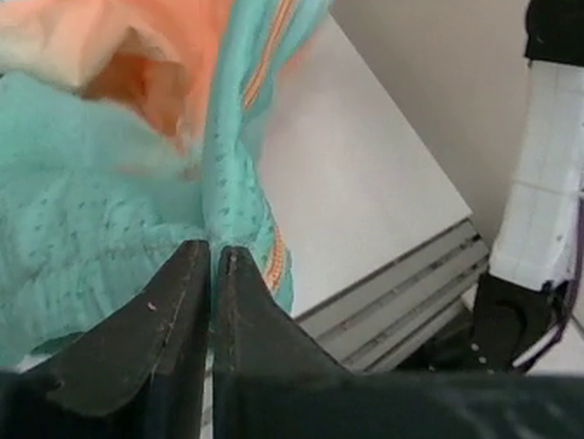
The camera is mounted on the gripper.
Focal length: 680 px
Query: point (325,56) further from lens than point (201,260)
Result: yes
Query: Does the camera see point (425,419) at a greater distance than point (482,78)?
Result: no
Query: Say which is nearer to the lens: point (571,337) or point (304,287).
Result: point (304,287)
